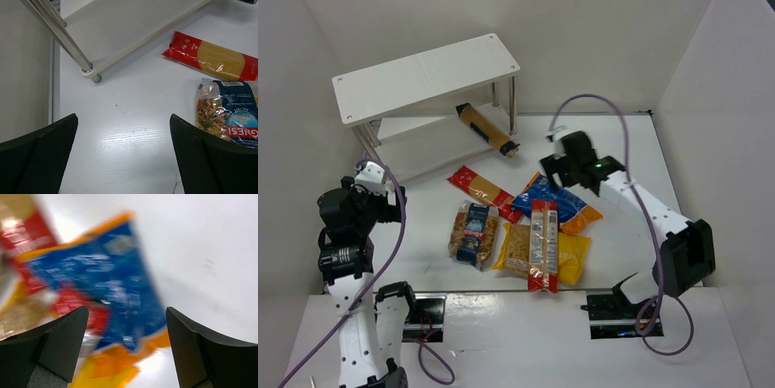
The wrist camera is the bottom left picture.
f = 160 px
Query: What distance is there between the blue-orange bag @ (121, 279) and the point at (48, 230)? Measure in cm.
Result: 15.4
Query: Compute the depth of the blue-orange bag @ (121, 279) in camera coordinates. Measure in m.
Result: 0.245
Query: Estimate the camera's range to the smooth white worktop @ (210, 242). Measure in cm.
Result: 31.2
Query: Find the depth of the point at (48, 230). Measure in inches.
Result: 10.6
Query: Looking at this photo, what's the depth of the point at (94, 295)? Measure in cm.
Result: 23.8
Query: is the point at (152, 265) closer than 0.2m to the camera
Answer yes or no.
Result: no
